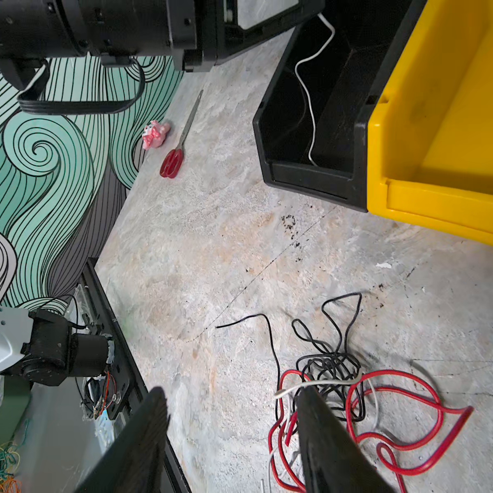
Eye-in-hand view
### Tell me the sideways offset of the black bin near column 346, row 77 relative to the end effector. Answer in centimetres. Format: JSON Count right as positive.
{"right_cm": 13.1}

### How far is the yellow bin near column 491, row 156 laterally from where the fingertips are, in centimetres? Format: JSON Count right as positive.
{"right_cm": 18.6}

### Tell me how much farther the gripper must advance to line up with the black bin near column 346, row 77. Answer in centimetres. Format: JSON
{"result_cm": 28.5}

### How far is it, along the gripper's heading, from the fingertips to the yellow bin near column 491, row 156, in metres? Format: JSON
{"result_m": 0.136}

